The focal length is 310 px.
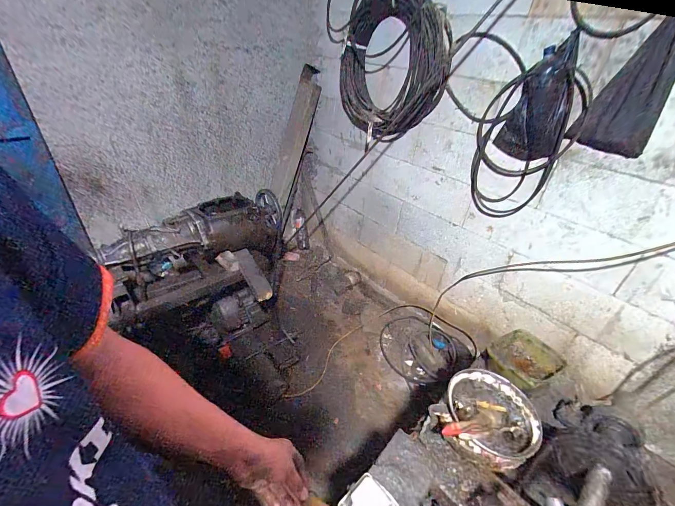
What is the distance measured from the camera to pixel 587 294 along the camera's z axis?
46.08 inches

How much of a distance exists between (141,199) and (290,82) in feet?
3.497

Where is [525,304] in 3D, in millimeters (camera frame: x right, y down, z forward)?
(811, 220, 1351)

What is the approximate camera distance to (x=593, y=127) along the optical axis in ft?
3.243

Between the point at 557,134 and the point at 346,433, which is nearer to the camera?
the point at 557,134

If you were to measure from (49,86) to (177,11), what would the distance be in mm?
642

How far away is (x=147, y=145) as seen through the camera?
63.57 inches

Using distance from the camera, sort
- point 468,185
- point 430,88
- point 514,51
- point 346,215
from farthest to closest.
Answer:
point 346,215, point 468,185, point 430,88, point 514,51

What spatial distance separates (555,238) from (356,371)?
3.438 feet

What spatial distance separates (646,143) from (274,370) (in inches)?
60.72

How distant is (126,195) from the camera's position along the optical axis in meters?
1.632

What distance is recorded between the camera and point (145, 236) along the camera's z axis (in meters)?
1.035

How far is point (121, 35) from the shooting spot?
52.64 inches

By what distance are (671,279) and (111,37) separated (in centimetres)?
227.1

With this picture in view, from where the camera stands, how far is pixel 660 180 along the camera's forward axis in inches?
36.46

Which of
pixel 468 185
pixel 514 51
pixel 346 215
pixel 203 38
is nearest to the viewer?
pixel 514 51

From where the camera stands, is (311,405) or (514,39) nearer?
(514,39)

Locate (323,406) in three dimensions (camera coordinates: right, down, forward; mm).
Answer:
(-63, 689, 1409)

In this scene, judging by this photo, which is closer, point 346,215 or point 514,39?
point 514,39

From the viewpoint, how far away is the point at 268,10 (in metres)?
1.609

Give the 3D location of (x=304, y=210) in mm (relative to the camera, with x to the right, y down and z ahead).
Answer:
(-235, -300, 2222)

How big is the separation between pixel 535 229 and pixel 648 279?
360 mm

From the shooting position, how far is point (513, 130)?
113.6cm
